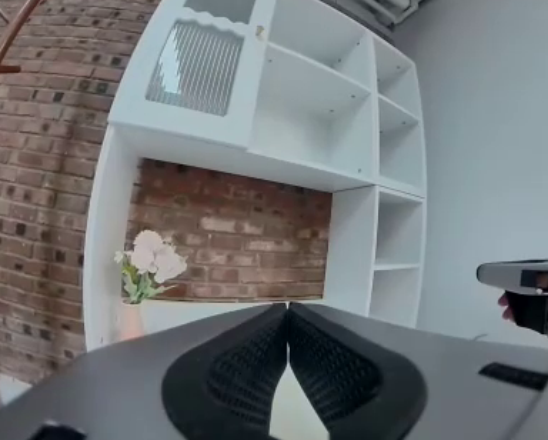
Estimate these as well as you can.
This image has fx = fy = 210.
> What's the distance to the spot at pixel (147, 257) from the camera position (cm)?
41.6 cm
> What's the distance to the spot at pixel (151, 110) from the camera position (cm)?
37.4 cm
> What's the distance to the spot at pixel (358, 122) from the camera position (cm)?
67.0 cm
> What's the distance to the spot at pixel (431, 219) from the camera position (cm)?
98.0 cm
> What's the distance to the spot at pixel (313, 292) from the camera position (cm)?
89.4 cm
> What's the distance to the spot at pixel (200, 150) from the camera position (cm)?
48.7 cm
